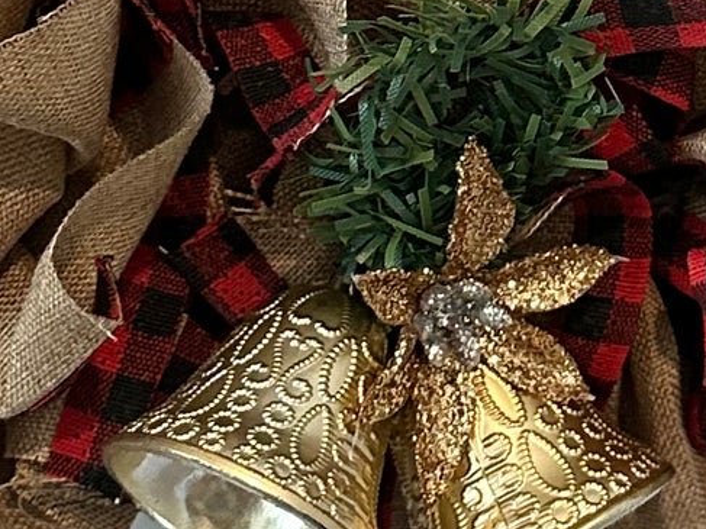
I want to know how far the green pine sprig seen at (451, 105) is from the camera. 53.5 cm
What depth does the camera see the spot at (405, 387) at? 54.4 cm
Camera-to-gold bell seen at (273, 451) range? 52.0 cm
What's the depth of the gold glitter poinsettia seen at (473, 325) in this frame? 54.2 cm
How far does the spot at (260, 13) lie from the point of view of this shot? 56.8 cm
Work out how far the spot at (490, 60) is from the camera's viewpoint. 53.2 cm
